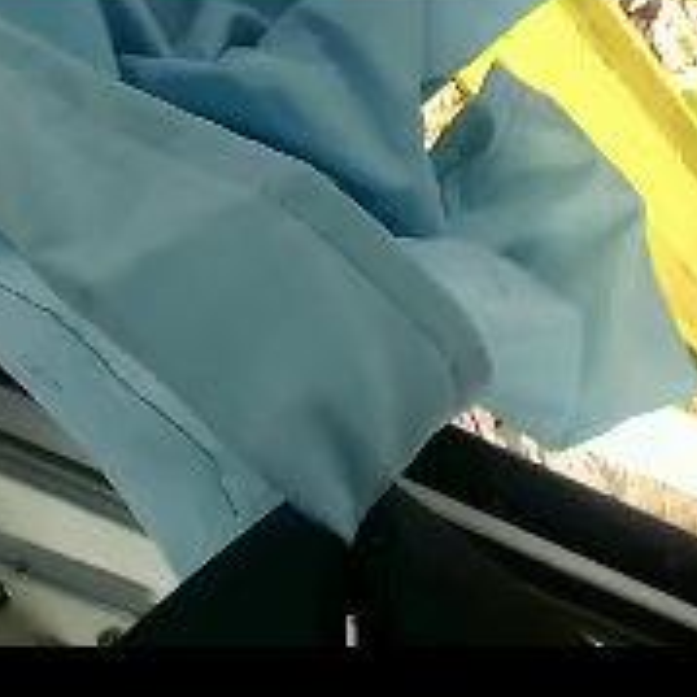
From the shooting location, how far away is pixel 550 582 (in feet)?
1.605

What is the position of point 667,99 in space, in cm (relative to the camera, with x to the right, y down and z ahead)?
(14.5, -11.4, 42.3)

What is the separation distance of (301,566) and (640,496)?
1.245 feet

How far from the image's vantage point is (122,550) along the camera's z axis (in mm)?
491

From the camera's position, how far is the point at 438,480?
471 mm

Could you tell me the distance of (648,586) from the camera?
1.599ft

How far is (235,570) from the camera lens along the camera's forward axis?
12.3cm

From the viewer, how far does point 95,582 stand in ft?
1.598

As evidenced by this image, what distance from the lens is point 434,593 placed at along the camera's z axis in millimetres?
120

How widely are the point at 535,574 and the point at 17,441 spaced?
0.290 m

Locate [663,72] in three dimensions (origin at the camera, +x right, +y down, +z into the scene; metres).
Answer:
(0.142, -0.125, 0.419)

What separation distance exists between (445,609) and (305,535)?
30 millimetres

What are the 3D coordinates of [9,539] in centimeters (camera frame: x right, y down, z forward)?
(-18.9, 10.6, 48.5)

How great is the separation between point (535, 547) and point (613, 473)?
0.188 feet

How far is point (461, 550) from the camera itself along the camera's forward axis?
0.433 ft

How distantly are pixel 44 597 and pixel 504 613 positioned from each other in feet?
1.388

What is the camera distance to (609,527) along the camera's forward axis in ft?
1.562
